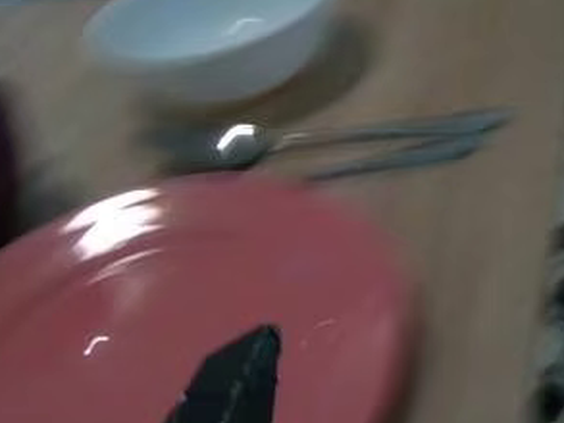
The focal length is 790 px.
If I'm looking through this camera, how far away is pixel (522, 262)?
The camera is separated from pixel (522, 262) by 0.347 m.

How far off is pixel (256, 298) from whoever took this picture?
The distance from the camera to pixel (256, 298) is 0.359 m.

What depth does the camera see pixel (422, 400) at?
The camera is separated from pixel (422, 400) by 0.301 m.

